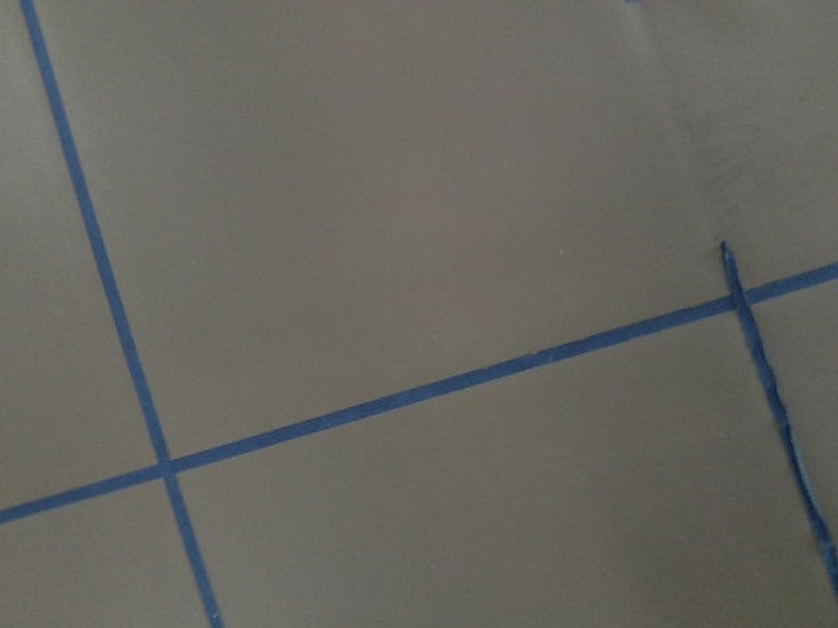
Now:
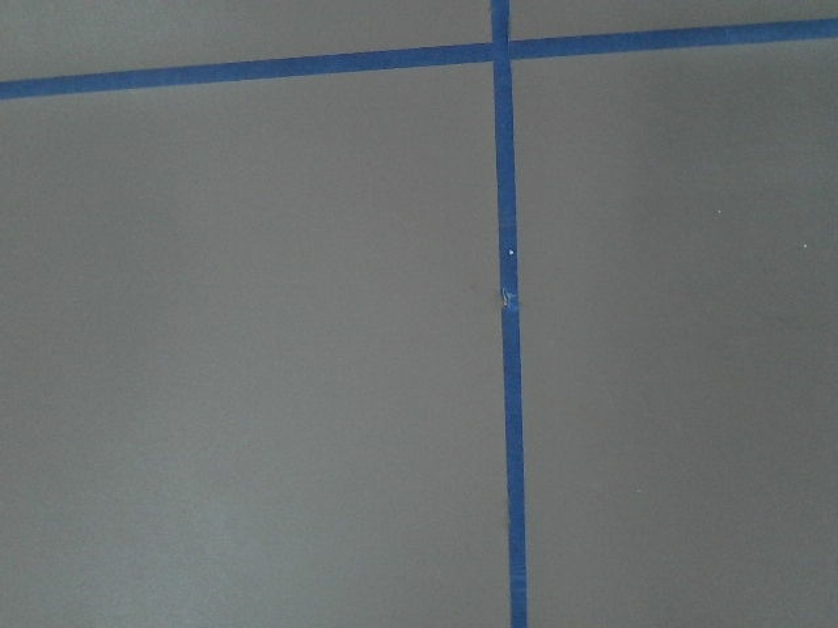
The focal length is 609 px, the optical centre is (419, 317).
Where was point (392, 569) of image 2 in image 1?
out of view
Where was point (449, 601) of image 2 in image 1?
out of view
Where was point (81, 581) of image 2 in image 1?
out of view
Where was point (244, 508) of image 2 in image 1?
out of view
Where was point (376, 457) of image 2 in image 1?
out of view
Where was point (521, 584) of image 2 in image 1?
out of view
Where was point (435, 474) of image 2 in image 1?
out of view
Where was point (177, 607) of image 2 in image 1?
out of view
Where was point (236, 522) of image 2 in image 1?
out of view
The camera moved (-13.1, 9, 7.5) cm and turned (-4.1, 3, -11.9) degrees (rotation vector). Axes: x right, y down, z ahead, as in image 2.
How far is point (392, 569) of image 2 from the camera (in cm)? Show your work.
Match in image 1: out of view, so can't triangulate
Estimated depth: about 36.4 cm
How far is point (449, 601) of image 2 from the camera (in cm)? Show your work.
Match in image 1: out of view, so can't triangulate
Estimated depth: about 36.4 cm
